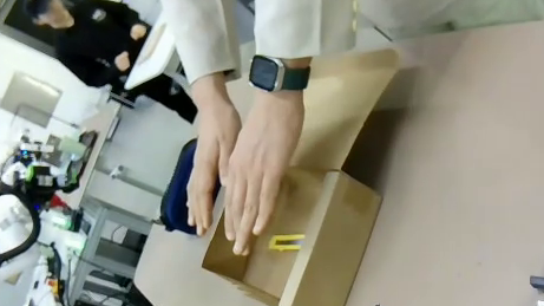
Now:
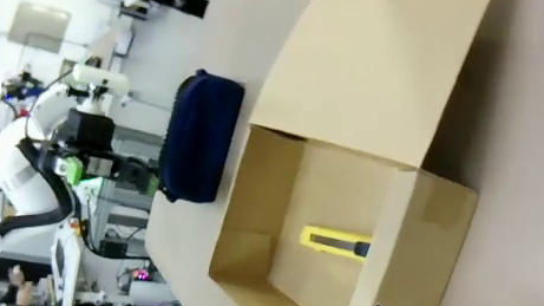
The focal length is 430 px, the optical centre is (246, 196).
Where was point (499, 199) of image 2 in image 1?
[394, 197]
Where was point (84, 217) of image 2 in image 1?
[62, 277]
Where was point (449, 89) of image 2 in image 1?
[359, 129]
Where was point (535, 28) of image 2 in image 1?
[420, 99]
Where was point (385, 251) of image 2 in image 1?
[320, 215]
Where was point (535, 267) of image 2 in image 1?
[415, 231]
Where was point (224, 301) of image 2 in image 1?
out of view
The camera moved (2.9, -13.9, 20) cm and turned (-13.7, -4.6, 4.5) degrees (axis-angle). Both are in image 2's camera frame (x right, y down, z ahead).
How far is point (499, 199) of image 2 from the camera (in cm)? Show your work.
In image 1: (394, 197)
Lens distortion: too large to triangulate
Depth by eye ≈ 29.0 cm
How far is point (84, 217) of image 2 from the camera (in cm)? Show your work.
In image 1: (62, 277)
Lens distortion: too large to triangulate
Depth by eye ≈ 225.7 cm
